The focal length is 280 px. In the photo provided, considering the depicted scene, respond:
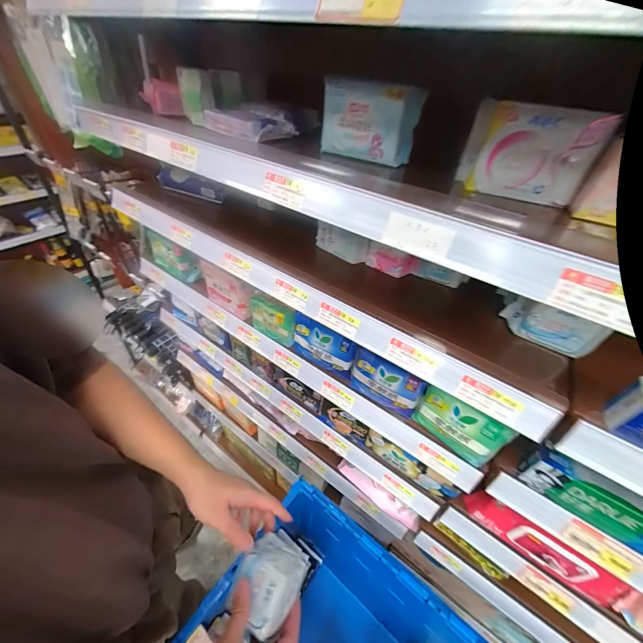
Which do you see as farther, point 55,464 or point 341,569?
point 341,569

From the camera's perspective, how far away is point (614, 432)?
269 mm

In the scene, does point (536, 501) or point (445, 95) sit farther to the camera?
point (536, 501)

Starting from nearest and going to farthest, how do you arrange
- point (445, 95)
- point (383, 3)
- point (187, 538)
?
point (383, 3) → point (445, 95) → point (187, 538)

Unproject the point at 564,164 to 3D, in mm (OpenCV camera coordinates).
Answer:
(240, -156, 276)

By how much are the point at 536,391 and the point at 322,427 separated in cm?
43.9

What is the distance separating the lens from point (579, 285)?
211mm

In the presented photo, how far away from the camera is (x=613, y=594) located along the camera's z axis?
39.8 centimetres

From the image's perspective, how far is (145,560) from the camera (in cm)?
35.9

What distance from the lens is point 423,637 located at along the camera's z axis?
2.090 ft

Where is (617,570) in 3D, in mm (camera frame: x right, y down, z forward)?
(359, 302, 337)

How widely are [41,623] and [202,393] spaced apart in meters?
0.962

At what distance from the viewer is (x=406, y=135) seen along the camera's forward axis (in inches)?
13.95

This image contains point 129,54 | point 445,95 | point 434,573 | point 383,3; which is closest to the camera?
point 383,3

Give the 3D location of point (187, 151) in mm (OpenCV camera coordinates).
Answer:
(-194, -246, 402)

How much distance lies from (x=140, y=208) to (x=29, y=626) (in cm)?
63.2

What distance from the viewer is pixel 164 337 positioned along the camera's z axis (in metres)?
1.145

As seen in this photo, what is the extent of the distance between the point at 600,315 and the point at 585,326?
0.471 feet

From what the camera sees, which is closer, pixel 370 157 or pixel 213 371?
pixel 370 157

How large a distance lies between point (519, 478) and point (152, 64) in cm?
104.7

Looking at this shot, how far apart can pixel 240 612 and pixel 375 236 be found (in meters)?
0.469

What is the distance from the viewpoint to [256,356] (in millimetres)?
671

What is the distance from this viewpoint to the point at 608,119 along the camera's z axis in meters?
0.248
